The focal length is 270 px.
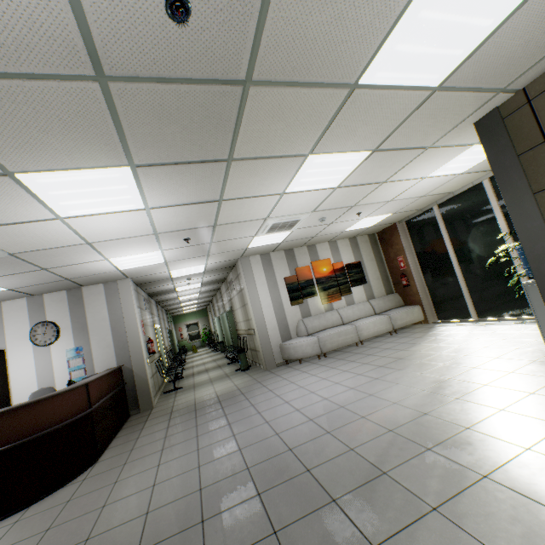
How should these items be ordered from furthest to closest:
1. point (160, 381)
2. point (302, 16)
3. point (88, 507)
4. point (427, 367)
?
point (160, 381) > point (427, 367) > point (88, 507) > point (302, 16)

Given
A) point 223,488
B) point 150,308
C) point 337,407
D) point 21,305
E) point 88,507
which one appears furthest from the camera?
point 150,308

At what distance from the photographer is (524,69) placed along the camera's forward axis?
2814 mm

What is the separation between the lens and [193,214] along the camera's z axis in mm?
4219

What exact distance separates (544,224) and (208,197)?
4.15m

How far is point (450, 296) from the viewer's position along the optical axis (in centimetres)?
768

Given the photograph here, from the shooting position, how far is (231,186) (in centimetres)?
365

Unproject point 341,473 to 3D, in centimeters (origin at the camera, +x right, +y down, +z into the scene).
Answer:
(62, 180, 245)

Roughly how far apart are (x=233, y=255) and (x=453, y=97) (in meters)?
5.71

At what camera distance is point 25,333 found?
20.5 ft

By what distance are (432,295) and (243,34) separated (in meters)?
8.49

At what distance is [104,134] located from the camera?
2258mm

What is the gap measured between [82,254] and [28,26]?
3.91 meters

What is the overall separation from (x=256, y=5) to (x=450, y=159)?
175 inches

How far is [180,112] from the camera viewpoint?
7.33 ft

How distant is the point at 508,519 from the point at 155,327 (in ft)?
34.1

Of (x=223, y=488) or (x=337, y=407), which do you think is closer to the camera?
(x=223, y=488)

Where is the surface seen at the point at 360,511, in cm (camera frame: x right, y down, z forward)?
(64, 173, 197)

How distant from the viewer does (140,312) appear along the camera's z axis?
25.3 ft

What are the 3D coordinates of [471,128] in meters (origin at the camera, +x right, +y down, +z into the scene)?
(2.75, -2.00, 3.77)

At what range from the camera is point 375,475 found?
2295 mm

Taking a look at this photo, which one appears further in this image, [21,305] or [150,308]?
[150,308]

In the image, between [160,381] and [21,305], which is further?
[160,381]
